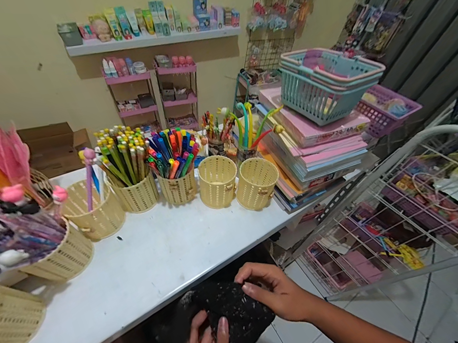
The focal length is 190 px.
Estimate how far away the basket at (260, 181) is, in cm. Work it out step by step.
Edge pixels: (257, 157), (257, 211)
Real span ≈ 13.0 cm
Span in pixels = 211 − 157 = 54 px
Distance = focal length × real span ÷ span in pixels = 190 × 13.0 ÷ 54 = 45.7 cm
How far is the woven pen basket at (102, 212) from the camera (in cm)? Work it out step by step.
Edge pixels: (69, 186), (119, 230)
Real span ≈ 13.7 cm
Span in pixels = √((119 − 69)² + (230 − 186)²) = 67 px
Distance = focal length × real span ÷ span in pixels = 190 × 13.7 ÷ 67 = 38.9 cm
